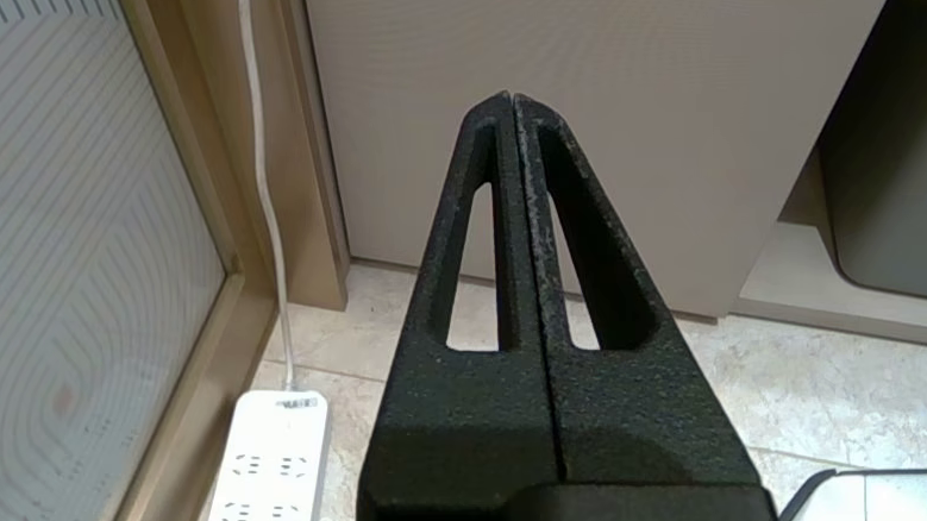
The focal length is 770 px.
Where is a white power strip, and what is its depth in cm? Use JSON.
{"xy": [262, 519], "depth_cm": 69.8}
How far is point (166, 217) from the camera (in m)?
0.650
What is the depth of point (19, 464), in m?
0.517
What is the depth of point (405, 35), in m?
0.625
